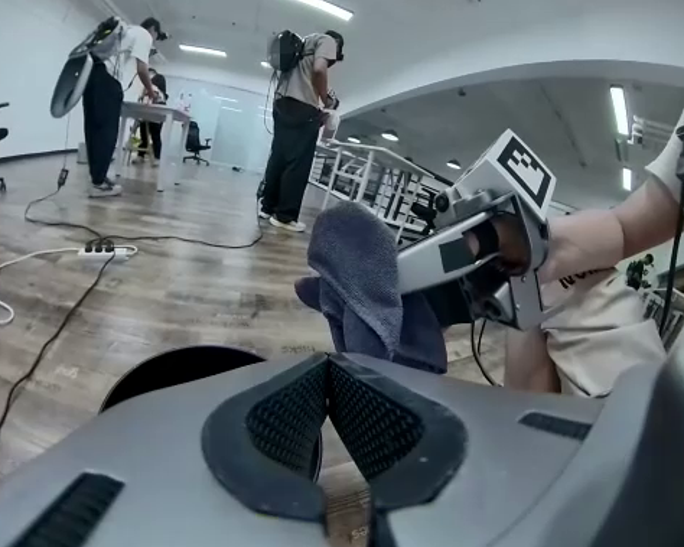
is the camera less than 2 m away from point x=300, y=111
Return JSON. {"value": true}
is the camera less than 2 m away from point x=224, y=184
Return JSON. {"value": false}
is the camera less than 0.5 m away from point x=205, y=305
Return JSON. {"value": false}
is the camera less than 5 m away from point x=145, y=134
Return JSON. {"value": true}
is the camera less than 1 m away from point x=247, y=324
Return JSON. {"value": true}
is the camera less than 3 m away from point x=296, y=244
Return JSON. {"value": true}
